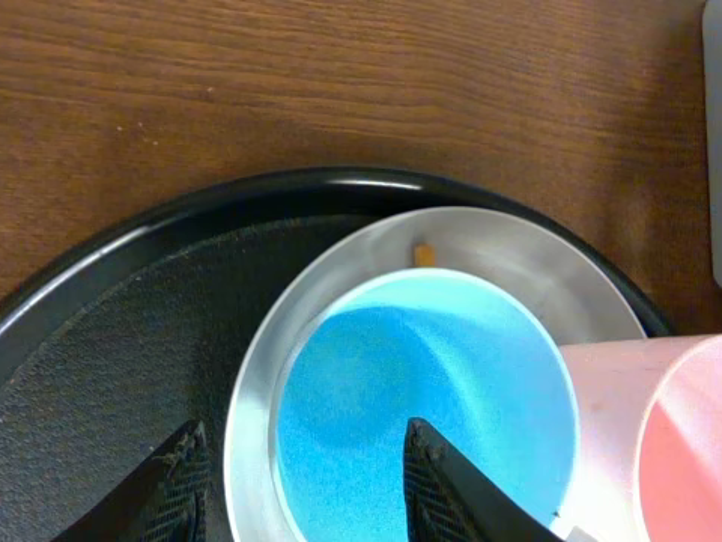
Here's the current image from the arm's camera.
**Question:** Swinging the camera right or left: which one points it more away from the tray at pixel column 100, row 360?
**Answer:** right

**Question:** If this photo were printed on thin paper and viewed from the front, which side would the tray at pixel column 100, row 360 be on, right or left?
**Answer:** left

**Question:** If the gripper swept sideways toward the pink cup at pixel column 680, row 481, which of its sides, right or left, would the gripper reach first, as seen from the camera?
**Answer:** left

